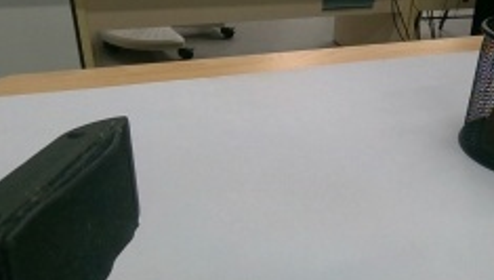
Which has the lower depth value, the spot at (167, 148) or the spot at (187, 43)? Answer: spot at (167, 148)
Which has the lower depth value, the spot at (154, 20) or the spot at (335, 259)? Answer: spot at (335, 259)
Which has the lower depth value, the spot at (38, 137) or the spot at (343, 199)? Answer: spot at (343, 199)
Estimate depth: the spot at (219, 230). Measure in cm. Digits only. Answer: 27.5
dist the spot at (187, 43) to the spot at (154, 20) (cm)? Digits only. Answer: 71.1
